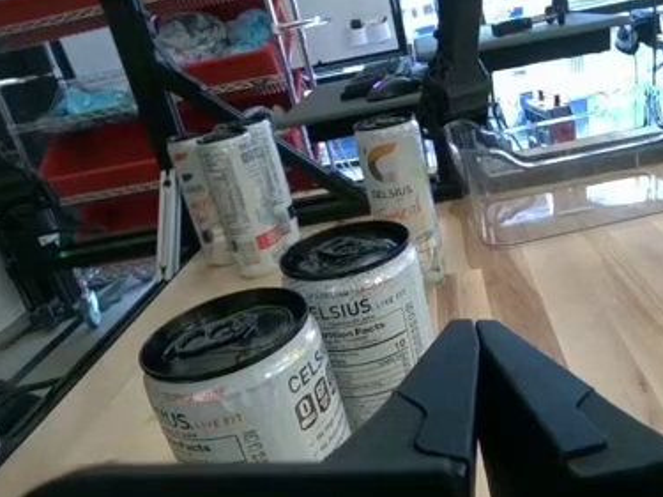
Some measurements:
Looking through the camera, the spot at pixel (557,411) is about 0.065 meters away.
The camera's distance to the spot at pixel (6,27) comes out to 2.097 meters.
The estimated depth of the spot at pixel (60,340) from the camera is 2.461 meters.
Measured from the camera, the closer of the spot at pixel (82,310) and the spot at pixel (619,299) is the spot at pixel (619,299).
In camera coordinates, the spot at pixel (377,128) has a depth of 0.478 meters.
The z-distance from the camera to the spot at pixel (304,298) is 0.214 meters.
